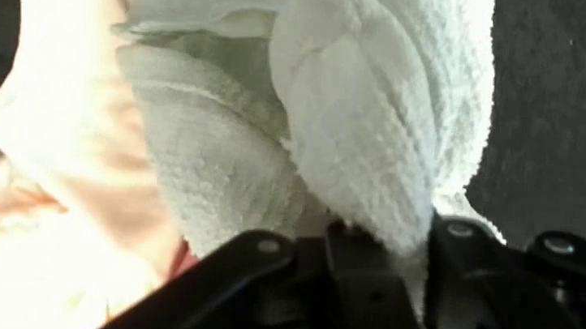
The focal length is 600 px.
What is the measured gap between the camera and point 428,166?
0.13 m

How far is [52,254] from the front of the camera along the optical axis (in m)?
0.30

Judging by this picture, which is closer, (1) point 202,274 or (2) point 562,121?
(1) point 202,274

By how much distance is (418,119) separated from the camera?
0.419 ft

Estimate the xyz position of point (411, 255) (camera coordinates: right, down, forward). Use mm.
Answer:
(25, 19, 129)

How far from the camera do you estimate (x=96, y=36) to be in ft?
1.03

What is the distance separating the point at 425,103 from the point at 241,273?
5.4cm

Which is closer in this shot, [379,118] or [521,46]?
[379,118]

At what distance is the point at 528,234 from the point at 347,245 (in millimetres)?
462

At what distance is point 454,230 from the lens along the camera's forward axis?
0.13m

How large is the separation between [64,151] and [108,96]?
0.04 m

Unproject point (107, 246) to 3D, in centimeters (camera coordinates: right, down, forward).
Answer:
(-9.3, 4.1, 29.8)

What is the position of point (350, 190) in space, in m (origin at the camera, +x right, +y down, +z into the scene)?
(0.012, 0.005, 0.128)

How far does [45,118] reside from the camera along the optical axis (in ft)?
1.03

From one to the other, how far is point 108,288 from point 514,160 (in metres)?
0.34

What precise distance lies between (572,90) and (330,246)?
0.42 meters

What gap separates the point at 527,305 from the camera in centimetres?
9.9

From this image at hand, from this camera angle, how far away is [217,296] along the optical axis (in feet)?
0.35

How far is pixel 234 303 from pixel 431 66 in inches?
2.60

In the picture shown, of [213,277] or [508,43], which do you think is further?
[508,43]

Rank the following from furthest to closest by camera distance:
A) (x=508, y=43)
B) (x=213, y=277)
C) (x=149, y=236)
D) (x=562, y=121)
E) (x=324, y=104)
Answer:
1. (x=562, y=121)
2. (x=508, y=43)
3. (x=149, y=236)
4. (x=324, y=104)
5. (x=213, y=277)

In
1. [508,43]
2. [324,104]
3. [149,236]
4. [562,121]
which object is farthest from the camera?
[562,121]

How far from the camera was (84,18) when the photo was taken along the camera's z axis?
31.3 centimetres
